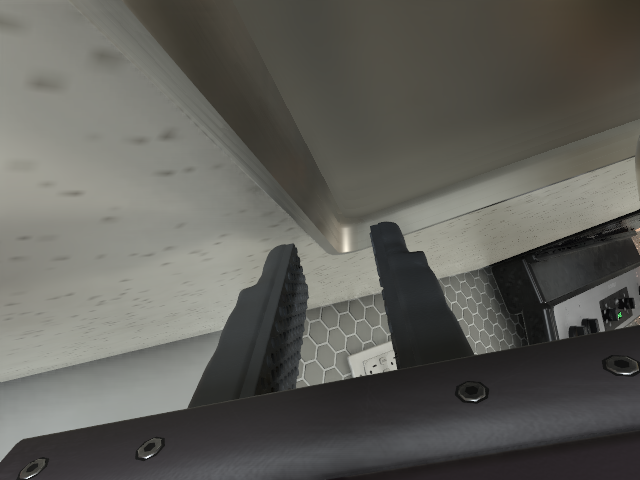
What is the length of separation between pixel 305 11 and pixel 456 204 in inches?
6.37

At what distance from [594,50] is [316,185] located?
90mm

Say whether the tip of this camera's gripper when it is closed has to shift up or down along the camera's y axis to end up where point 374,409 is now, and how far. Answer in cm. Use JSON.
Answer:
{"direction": "down", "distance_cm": 1.7}

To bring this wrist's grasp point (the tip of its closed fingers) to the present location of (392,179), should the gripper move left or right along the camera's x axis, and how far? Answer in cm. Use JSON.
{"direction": "right", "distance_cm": 2.2}

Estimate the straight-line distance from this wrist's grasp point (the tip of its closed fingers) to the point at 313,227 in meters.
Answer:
0.032

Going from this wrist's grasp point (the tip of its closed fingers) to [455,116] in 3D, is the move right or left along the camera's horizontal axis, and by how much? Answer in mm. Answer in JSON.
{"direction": "right", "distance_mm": 35}

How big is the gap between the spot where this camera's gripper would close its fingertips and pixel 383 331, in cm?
55.7

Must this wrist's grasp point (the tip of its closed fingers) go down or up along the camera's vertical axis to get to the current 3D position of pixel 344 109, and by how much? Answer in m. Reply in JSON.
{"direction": "up", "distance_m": 0.041}

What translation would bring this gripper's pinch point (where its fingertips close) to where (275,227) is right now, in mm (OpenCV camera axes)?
(-27, -14, 13)

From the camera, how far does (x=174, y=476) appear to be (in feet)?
0.209

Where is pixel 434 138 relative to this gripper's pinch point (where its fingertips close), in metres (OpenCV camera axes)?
(0.031, -0.043, -0.034)

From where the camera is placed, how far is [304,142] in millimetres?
123

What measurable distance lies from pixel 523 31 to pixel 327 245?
0.368 ft

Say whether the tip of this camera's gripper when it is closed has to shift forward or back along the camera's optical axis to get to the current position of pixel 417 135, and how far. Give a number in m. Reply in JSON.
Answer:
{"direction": "back", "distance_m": 0.041}

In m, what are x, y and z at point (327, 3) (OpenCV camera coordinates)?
(0.001, -0.040, 0.076)

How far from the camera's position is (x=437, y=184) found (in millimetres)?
208

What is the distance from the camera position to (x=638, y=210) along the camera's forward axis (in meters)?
0.769

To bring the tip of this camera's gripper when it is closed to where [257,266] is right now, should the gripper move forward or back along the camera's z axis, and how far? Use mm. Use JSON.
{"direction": "forward", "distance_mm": 78}

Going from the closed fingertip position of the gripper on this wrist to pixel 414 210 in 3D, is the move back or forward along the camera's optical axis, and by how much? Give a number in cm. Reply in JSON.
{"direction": "forward", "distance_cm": 3.7}

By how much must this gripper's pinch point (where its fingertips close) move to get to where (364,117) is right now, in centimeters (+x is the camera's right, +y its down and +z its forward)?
(0.4, -4.1, -6.5)
